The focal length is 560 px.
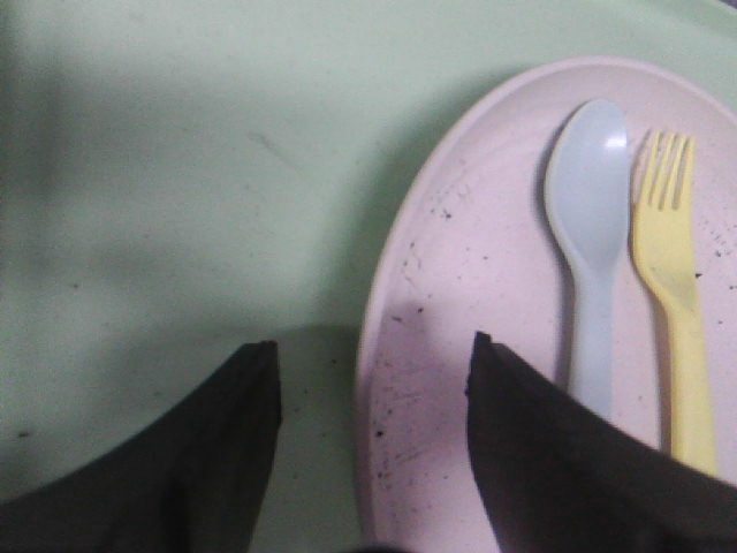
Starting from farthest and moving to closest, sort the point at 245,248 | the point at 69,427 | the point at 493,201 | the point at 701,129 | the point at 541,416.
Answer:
the point at 701,129
the point at 493,201
the point at 245,248
the point at 69,427
the point at 541,416

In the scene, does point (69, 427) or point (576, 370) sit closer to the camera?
point (69, 427)

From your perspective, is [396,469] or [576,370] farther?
[576,370]

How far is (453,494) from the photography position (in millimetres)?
146

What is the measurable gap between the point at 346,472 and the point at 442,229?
67mm

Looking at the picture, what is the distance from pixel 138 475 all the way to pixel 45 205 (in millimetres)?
66

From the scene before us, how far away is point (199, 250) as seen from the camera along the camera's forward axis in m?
0.127

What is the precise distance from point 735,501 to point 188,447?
0.224 ft

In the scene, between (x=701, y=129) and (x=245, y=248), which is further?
(x=701, y=129)

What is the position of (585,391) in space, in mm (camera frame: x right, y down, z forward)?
(63, 41, 165)

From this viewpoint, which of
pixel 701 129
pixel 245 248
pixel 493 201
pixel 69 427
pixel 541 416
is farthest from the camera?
pixel 701 129

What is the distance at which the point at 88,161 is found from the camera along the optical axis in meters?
0.119

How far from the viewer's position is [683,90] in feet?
0.609

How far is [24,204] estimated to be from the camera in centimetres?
11.0

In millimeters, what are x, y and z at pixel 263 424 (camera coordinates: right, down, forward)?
(-21, 34, 109)

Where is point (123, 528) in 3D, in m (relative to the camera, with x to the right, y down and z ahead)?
(-0.027, 0.031, 0.063)

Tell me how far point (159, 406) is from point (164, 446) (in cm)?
4.3

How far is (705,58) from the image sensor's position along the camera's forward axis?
238 millimetres

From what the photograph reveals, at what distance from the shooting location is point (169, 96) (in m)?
0.129

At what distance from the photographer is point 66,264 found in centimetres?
11.4

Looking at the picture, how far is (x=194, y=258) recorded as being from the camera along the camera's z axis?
0.413 feet

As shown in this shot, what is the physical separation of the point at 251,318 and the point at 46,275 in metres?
0.042

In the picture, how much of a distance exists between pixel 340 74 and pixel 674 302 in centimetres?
13.0
